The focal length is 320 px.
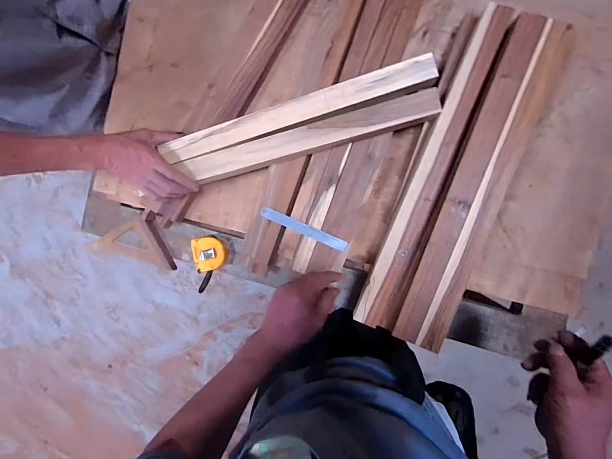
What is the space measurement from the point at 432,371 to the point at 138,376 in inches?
51.93

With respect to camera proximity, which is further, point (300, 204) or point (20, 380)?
point (20, 380)

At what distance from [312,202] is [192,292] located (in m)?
1.008

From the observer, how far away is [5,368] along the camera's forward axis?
5.082ft

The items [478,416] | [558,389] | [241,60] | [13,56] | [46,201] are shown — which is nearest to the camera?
[558,389]

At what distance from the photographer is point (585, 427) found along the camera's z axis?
0.347 meters

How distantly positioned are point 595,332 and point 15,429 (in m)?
2.598

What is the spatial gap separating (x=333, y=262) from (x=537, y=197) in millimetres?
376

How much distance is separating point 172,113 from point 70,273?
4.049 ft

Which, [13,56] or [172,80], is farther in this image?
[172,80]

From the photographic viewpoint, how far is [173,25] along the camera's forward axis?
0.635 metres

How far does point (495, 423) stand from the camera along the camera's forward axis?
1.209 metres

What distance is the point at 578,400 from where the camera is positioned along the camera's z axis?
355 millimetres

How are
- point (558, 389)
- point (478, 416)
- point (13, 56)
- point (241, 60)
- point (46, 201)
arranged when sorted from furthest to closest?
point (46, 201) > point (478, 416) > point (241, 60) > point (13, 56) > point (558, 389)

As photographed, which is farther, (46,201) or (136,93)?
(46,201)

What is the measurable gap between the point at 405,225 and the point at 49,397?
74.55 inches

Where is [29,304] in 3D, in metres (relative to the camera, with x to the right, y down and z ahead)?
(-1.338, 0.364, 1.534)

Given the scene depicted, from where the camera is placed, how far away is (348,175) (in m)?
0.570

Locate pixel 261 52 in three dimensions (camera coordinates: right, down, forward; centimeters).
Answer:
(-8.4, -33.2, 59.5)

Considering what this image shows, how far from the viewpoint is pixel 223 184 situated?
64.4cm

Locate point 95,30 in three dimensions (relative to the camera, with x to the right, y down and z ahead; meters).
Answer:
(-0.377, -0.357, 0.569)

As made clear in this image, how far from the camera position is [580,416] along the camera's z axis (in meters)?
0.351

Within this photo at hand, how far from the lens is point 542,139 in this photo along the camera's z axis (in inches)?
22.08
